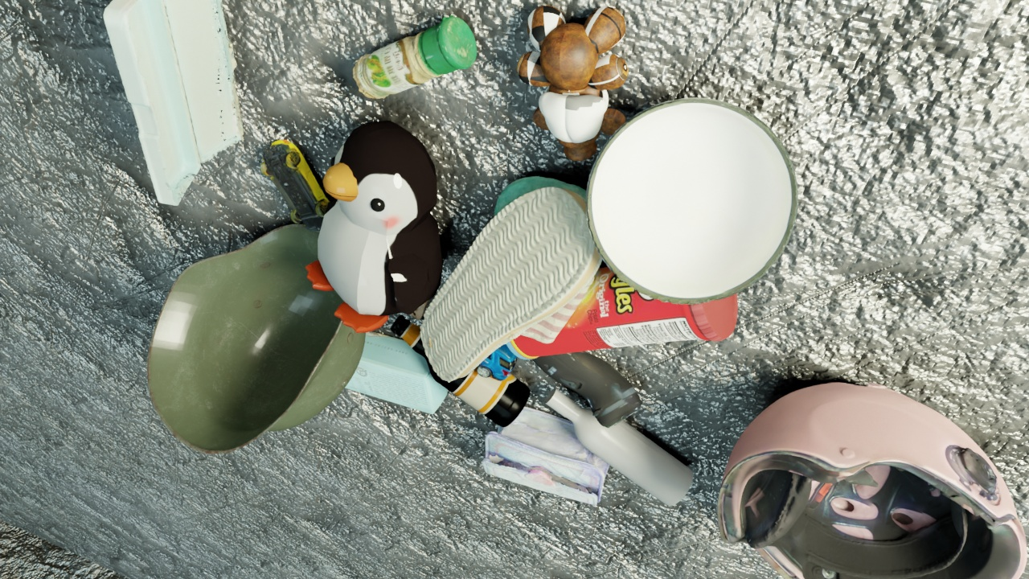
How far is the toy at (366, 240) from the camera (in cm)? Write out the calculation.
Opposite edges: (398, 124), (360, 332)
True span ≈ 20.5 cm
Apparent span = √((398 - 360)² + (332 - 124)²) = 211 px
Focal length ≈ 740 px
Depth = focal length × true span / apparent span = 740 × 20.5 / 211 = 71.9 cm
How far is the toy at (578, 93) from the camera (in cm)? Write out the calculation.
Opposite edges: (571, 22), (572, 160)
True span ≈ 10.8 cm
Apparent span = √((572 - 571)² + (160 - 22)²) = 138 px
Depth = focal length × true span / apparent span = 740 × 10.8 / 138 = 57.9 cm
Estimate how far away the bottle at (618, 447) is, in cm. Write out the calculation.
Opposite edges: (550, 396), (687, 492)
True span ≈ 19.7 cm
Apparent span = √((687 - 550)² + (492 - 396)²) = 167 px
Depth = focal length × true span / apparent span = 740 × 19.7 / 167 = 87.3 cm
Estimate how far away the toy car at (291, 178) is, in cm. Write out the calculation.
Opposite edges: (269, 145), (320, 227)
True span ≈ 10.3 cm
Apparent span = √((320 - 269)² + (227 - 145)²) = 97 px
Depth = focal length × true span / apparent span = 740 × 10.3 / 97 = 78.6 cm
